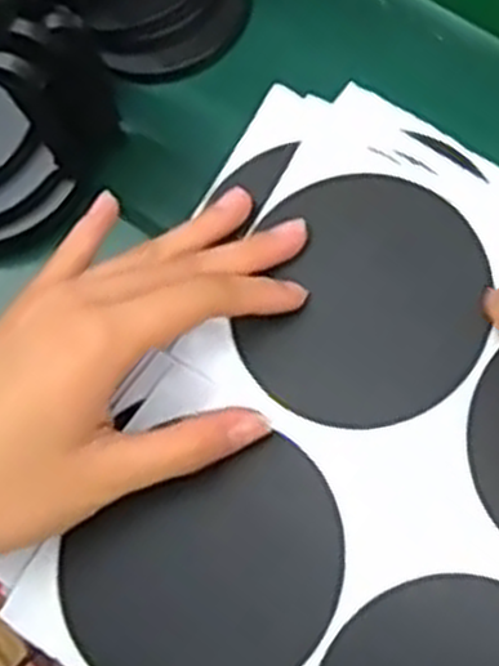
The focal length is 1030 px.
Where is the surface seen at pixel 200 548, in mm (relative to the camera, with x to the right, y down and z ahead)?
(-16, 73, 370)

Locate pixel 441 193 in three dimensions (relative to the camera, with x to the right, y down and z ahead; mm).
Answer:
(72, -52, 380)

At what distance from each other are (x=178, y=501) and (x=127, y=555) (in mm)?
24

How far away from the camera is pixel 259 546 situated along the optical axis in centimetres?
36.8

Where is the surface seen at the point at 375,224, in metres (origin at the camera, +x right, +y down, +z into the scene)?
(0.047, -0.041, 0.381)

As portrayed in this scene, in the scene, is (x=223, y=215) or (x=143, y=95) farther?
(x=143, y=95)

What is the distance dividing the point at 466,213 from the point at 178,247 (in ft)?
0.351

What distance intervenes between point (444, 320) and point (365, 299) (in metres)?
0.030

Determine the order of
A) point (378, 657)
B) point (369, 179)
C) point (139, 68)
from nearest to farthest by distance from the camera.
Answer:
point (378, 657) < point (369, 179) < point (139, 68)

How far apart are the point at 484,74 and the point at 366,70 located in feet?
0.206

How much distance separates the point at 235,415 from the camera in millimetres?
358

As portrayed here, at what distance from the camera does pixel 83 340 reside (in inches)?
13.06

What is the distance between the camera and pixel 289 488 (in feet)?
1.216

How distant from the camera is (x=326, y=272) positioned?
0.382 m

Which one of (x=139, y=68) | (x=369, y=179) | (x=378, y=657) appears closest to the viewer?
(x=378, y=657)

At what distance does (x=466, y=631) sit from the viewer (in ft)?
1.144

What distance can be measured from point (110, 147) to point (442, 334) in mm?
219

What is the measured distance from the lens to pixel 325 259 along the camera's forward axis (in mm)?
383

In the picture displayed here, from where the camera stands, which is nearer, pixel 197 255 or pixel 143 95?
pixel 197 255

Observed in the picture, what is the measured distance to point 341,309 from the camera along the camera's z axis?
379 millimetres

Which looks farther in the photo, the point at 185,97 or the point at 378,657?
the point at 185,97

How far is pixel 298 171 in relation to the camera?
39.3 cm

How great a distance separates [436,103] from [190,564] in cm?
28.8
